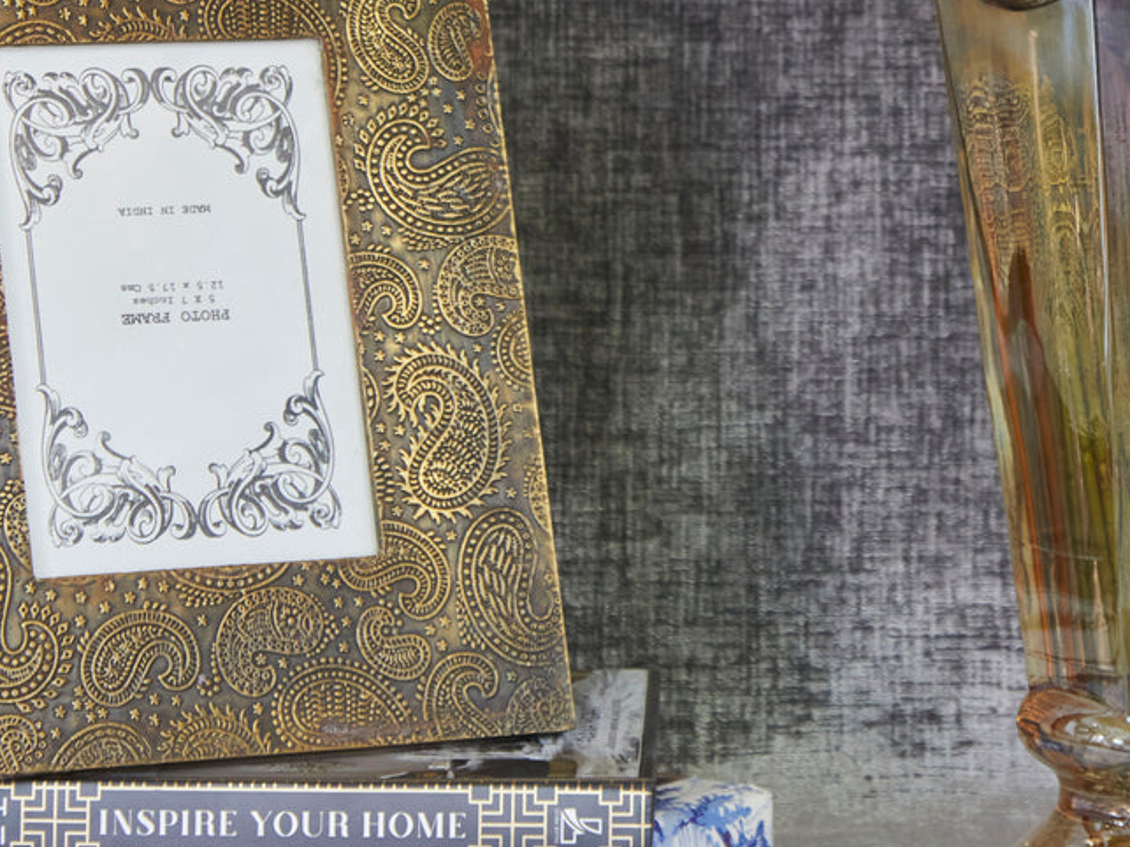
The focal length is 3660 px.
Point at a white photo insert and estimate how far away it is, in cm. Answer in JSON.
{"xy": [176, 306], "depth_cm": 119.4}
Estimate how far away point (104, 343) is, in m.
1.186
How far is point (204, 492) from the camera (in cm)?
117.9
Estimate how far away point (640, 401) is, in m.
1.367
